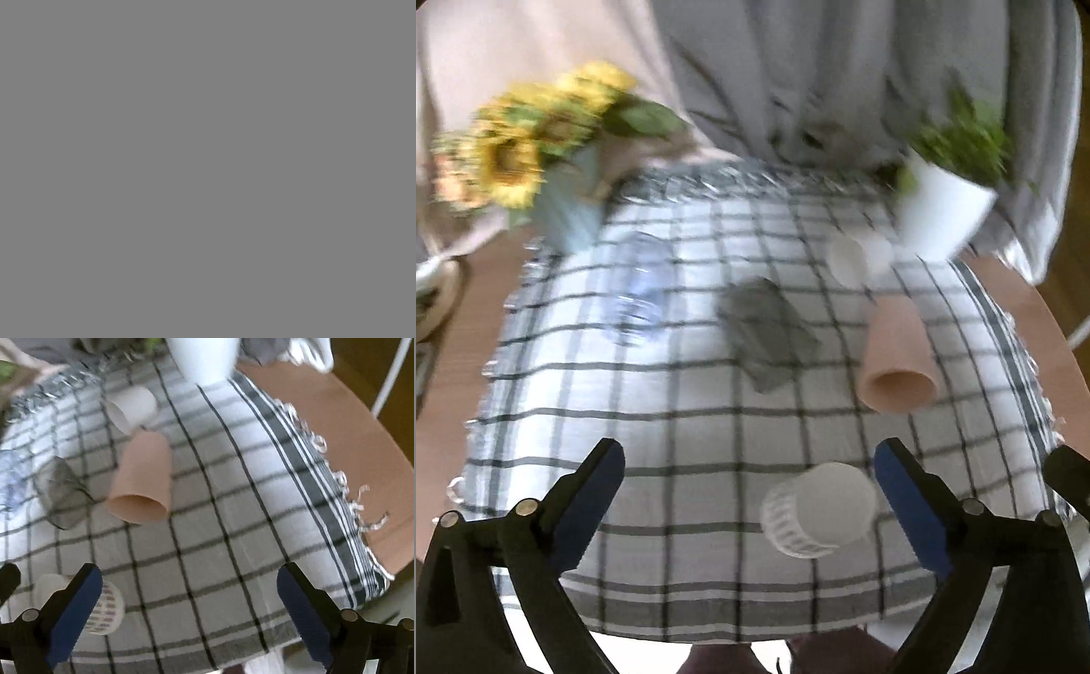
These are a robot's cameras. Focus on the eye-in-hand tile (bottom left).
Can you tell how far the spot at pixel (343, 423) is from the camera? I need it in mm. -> Estimated at 358 millimeters.
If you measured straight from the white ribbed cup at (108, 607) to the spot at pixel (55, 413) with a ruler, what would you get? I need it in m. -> That's roughly 0.441 meters.
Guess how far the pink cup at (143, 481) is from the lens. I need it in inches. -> 10.0 inches from the camera.
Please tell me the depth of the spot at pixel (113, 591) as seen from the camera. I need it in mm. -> Estimated at 254 millimeters.
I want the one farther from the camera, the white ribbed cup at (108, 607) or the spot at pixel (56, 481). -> The farther one is the spot at pixel (56, 481).
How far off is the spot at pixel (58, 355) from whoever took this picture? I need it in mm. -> It's 425 millimeters away.
